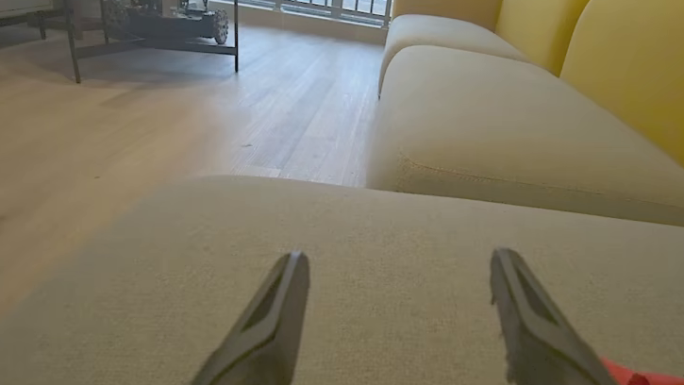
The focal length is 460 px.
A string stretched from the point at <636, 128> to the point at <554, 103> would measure 19.7 centimetres.
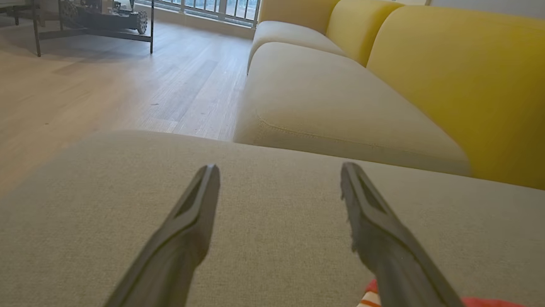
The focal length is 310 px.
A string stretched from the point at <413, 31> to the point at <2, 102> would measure 167.7 centimetres.
